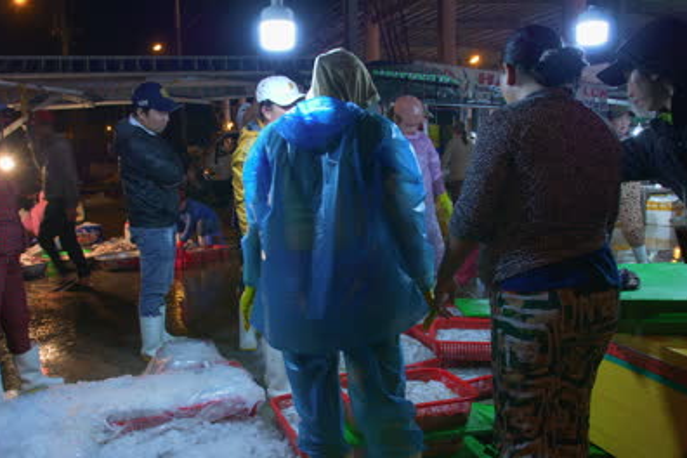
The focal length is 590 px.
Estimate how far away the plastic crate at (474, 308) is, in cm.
518.8
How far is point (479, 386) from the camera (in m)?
3.88
